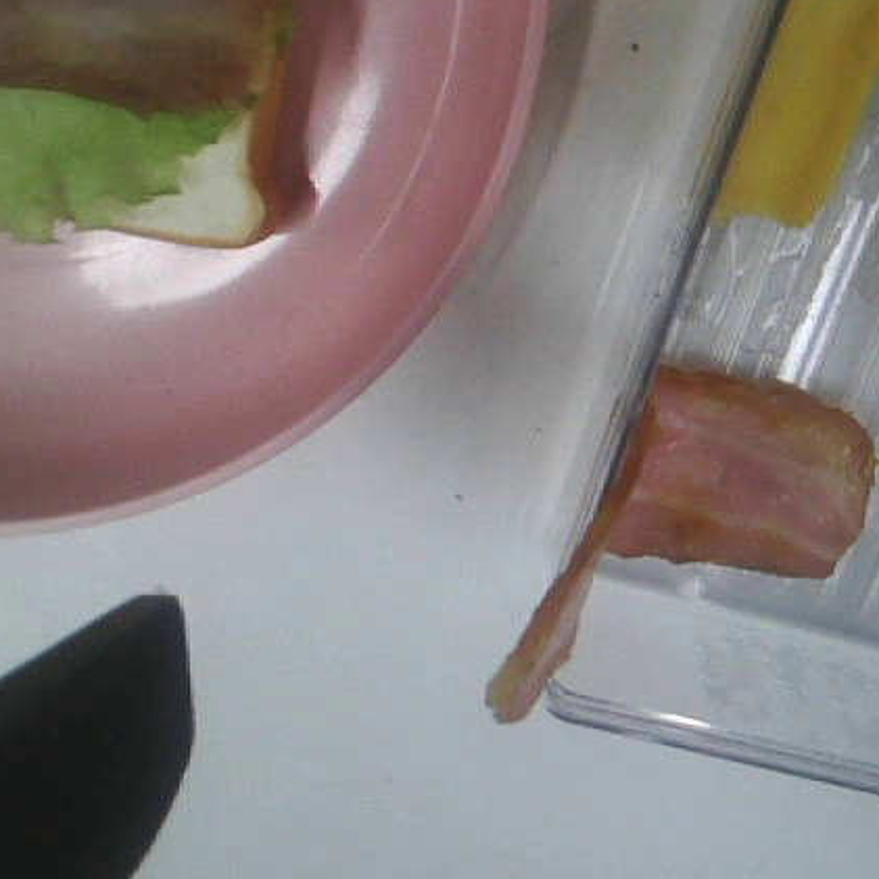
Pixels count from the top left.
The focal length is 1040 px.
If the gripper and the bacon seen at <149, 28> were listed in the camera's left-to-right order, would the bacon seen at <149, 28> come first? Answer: yes
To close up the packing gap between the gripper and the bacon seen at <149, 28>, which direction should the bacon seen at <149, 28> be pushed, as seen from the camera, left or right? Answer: right
